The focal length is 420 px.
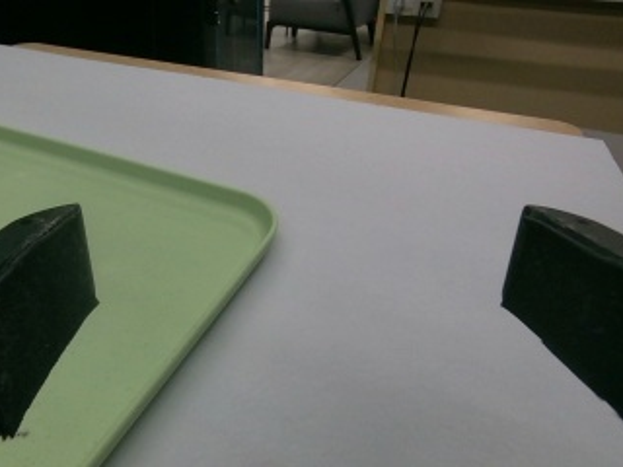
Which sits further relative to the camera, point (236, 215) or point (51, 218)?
point (236, 215)

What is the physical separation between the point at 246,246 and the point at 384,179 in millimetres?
124

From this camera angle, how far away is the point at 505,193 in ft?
0.979

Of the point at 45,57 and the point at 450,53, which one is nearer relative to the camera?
the point at 45,57

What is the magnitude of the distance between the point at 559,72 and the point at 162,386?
60.95 inches

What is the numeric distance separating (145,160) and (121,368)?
0.188 meters

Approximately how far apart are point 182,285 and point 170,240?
0.122 feet

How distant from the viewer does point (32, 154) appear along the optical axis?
291 millimetres

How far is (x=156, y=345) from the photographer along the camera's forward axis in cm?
17.1

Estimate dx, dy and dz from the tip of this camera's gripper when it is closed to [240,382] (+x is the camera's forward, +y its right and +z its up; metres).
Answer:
(0.052, -0.027, -0.052)

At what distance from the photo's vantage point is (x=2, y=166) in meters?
0.276

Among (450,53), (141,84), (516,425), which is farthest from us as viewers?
(450,53)

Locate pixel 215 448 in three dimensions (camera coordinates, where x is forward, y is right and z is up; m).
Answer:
(0.143, -0.033, -0.074)

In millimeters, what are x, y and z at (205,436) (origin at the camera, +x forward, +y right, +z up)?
(146, -37, -72)

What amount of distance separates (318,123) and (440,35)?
1184 mm

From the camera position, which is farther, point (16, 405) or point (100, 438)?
point (100, 438)

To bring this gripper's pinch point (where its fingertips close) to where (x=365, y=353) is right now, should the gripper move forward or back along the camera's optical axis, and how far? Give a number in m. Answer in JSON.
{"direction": "forward", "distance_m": 0.068}

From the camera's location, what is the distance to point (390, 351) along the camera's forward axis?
183mm

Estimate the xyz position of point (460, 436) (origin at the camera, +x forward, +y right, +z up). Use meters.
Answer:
(0.154, 0.052, -0.072)

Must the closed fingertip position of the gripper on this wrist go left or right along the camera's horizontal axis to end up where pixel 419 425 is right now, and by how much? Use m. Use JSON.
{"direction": "right", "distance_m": 0.040}

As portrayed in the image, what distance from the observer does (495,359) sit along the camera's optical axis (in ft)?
0.603

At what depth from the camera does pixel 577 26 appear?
1288 mm

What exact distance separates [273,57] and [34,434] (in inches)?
119.35

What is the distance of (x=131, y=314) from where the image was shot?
0.600 feet

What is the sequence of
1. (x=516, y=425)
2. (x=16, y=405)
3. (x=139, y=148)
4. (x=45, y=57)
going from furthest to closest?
(x=45, y=57)
(x=139, y=148)
(x=516, y=425)
(x=16, y=405)

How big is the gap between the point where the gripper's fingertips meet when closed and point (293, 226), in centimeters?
14.1

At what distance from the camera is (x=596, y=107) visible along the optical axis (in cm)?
138.7
